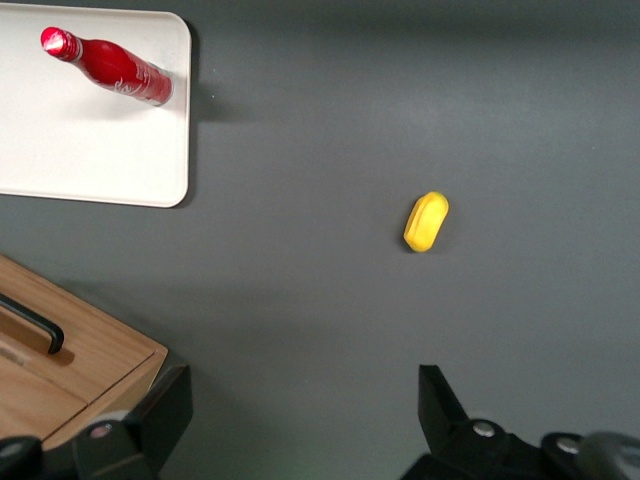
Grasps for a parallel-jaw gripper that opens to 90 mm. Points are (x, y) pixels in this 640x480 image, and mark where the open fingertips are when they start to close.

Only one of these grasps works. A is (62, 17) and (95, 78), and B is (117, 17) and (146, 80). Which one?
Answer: A

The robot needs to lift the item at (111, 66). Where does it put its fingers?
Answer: [[61, 74], [96, 33]]

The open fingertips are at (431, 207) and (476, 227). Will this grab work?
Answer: No

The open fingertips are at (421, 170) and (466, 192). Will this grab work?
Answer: No

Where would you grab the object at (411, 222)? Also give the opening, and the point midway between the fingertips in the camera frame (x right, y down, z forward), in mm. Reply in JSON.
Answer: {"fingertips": [[402, 211], [442, 228]], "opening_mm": 60, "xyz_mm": [136, -28, 534]}

